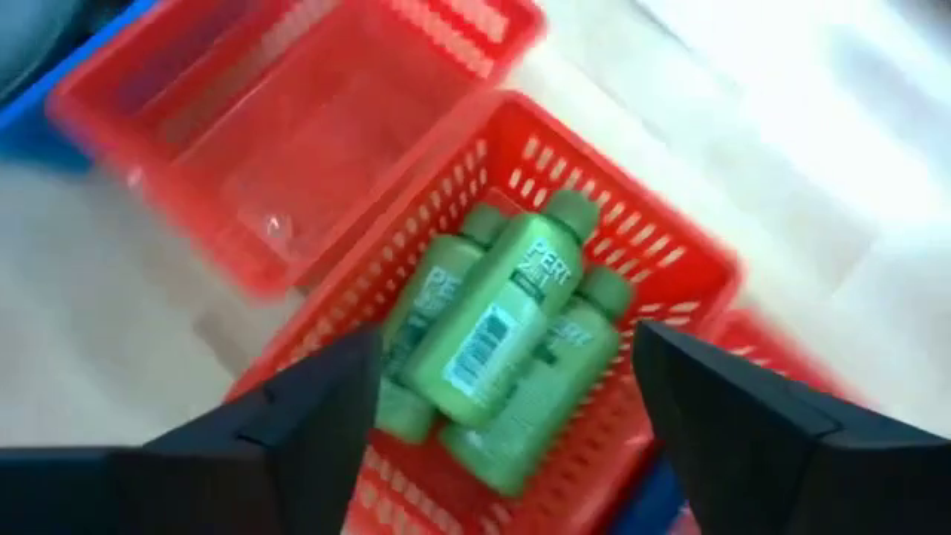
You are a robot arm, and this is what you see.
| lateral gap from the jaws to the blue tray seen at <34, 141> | 180 millimeters left |
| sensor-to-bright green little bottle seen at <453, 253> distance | 193 millimeters |
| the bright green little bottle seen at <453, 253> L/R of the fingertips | left |
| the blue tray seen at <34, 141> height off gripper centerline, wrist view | 37 millimeters up |
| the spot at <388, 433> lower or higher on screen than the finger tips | lower |
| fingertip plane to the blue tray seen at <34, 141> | 94 millimeters |
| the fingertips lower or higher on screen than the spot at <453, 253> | lower |
